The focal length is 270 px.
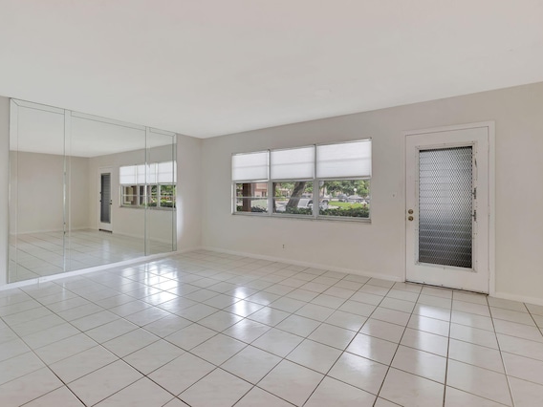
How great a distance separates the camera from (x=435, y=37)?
7.48ft

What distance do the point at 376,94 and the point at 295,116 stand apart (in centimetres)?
144

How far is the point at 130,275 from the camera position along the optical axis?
15.0 feet

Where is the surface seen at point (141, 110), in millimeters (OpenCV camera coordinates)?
(-2117, -1521, 4477)

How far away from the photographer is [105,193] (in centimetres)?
522

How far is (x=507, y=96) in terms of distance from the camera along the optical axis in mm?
3277

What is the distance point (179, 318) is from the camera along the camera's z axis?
2946 mm

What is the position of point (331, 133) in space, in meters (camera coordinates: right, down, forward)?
(1.05, -1.22, 4.64)

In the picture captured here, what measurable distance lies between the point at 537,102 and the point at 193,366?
4655 mm

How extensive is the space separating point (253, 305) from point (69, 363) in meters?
1.76

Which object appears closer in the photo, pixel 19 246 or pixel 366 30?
pixel 366 30

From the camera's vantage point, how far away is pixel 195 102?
4035 mm

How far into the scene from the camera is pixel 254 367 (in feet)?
6.91

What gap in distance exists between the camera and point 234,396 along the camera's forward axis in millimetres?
1790

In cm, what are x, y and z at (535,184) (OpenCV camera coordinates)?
(321, -23, 313)

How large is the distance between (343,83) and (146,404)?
11.7ft

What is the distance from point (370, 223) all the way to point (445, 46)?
2.55 meters

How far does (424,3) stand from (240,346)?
307 centimetres

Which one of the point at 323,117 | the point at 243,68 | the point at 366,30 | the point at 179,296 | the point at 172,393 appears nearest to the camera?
the point at 172,393

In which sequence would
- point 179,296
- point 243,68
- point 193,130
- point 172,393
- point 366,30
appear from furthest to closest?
point 193,130
point 179,296
point 243,68
point 366,30
point 172,393

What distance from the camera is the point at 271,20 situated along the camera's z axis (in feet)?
6.96

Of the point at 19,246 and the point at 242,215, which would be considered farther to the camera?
the point at 242,215
